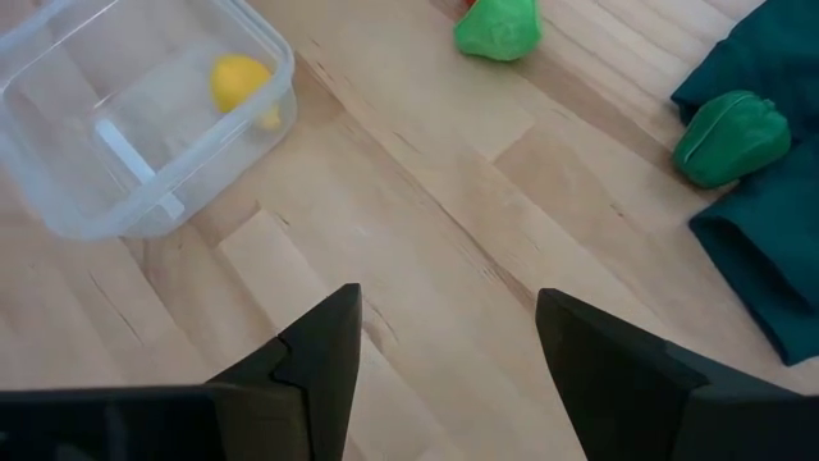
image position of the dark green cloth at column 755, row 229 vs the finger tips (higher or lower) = Higher.
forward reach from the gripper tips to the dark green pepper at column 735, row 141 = 14.7cm.
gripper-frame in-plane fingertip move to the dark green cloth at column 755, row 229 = 18.3cm right, then 2.2cm down.
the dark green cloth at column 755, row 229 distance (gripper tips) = 22.0cm.
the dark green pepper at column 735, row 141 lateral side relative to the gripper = Right.
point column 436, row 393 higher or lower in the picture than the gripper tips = Lower.
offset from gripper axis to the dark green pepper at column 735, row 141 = 17.9cm right, then 2.2cm up.
